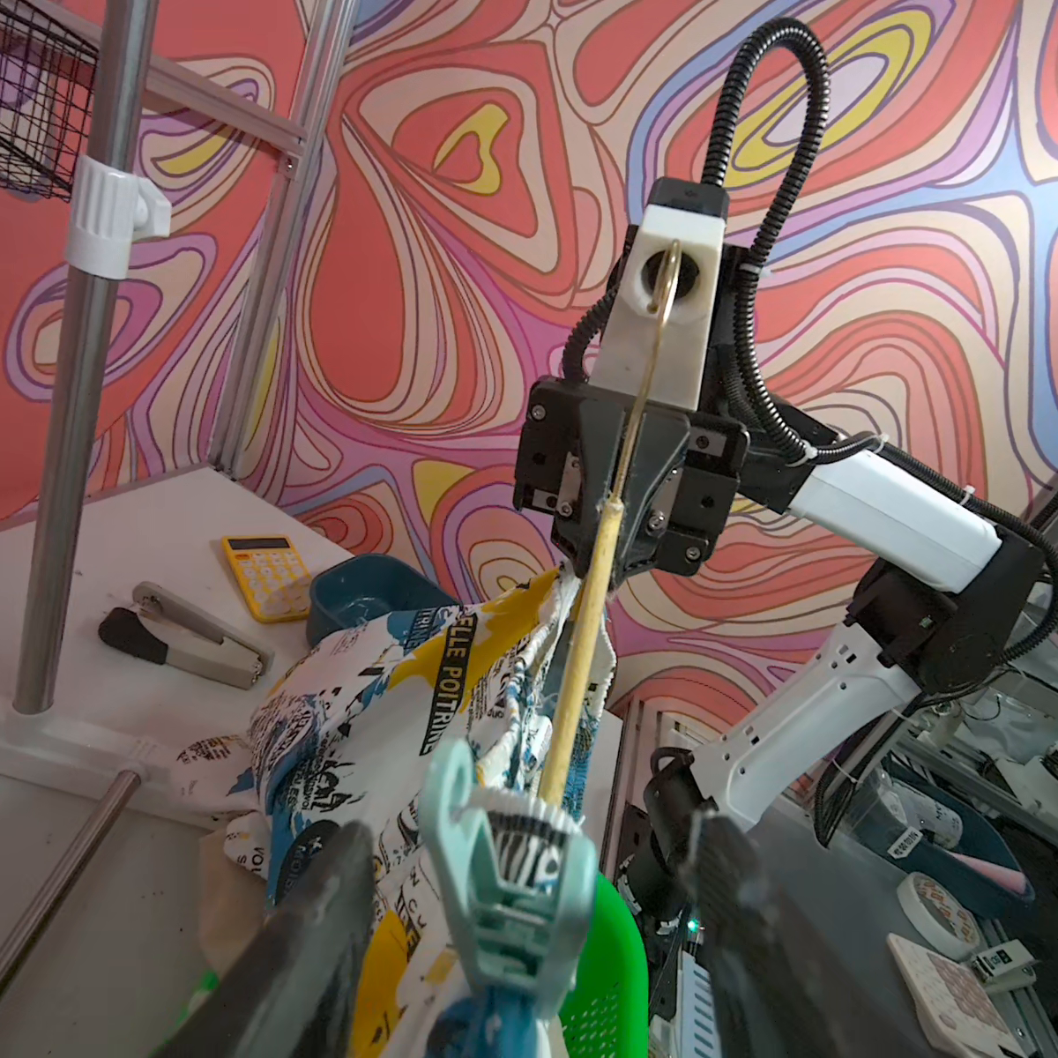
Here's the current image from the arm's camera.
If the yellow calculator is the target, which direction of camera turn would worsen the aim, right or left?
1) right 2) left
1
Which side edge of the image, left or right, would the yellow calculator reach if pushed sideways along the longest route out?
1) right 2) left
1
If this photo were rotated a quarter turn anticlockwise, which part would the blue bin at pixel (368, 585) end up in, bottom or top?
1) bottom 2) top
1
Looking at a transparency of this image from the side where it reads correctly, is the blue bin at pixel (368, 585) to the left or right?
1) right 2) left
2
